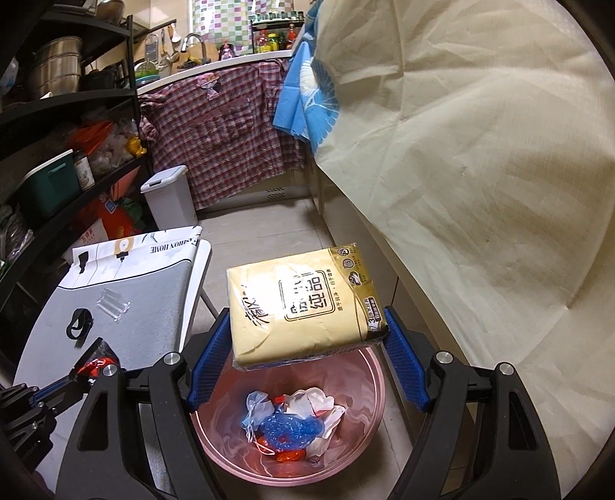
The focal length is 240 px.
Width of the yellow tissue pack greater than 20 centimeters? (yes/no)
No.
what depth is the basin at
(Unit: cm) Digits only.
26.7
